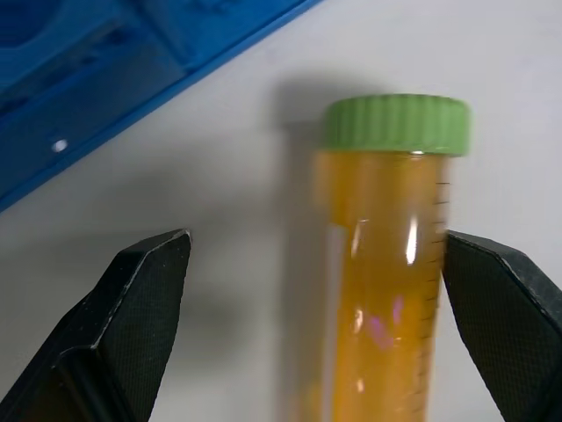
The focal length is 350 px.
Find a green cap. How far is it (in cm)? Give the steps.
Pixel: (400, 122)
Endpoints: (326, 120), (468, 125)
Apparent size = √((468 − 326)² + (125 − 120)²) = 142 px
Physical size ≈ 3.6 cm
Depth = focal length × physical size / apparent size = 350 × 3.6 / 142 = 8.9 cm
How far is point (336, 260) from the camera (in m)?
0.096
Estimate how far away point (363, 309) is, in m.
0.089
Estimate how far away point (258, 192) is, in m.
0.115
